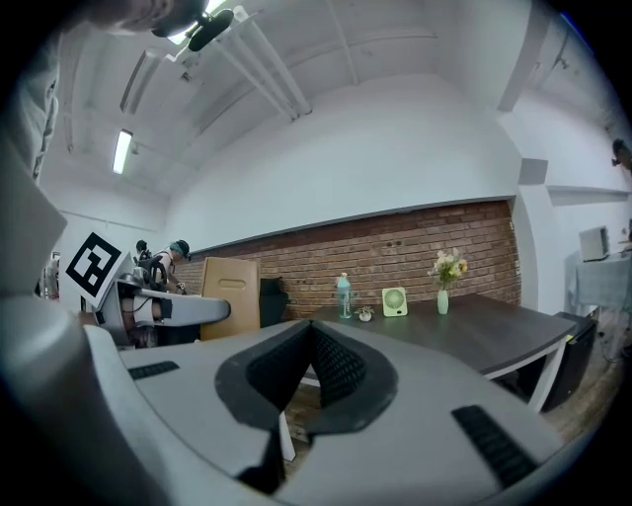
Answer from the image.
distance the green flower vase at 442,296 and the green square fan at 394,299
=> Approximately 26.2 cm.
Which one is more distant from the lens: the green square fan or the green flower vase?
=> The green square fan.
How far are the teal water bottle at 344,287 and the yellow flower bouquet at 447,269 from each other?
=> Approximately 55.6 cm.
